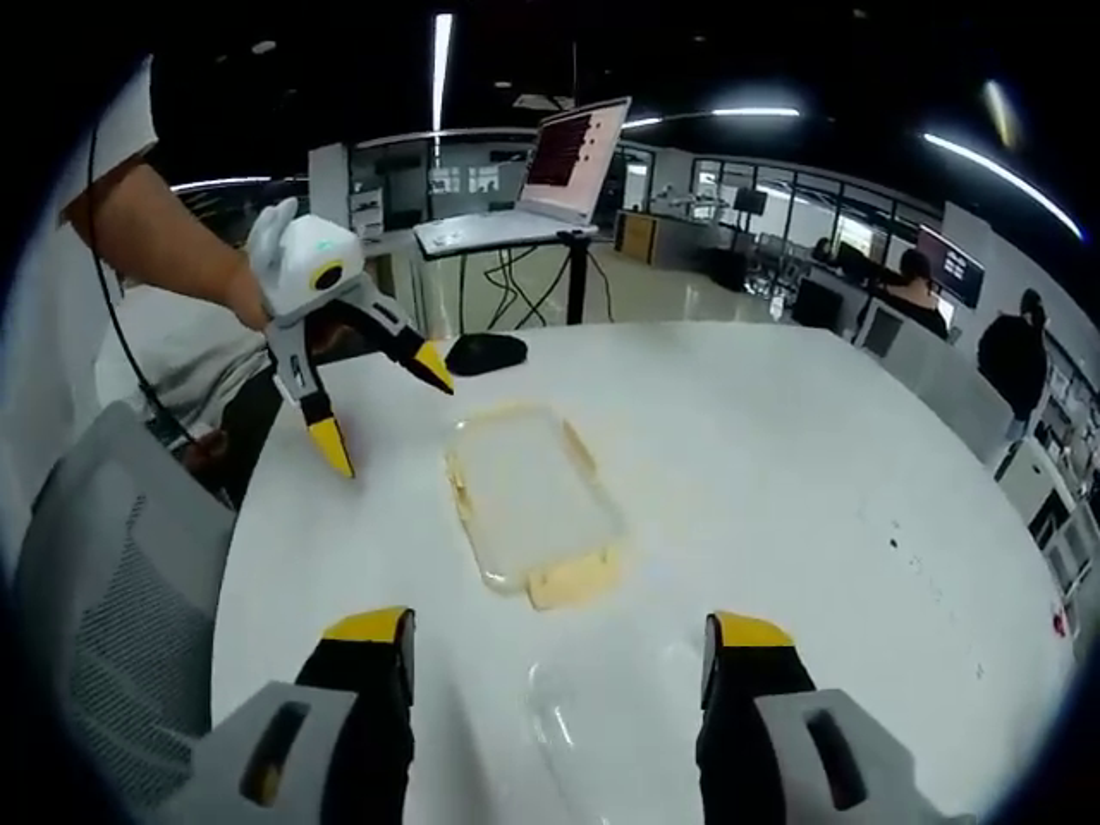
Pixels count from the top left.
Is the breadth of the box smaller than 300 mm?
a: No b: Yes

b

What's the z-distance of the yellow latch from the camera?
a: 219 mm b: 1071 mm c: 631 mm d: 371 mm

a

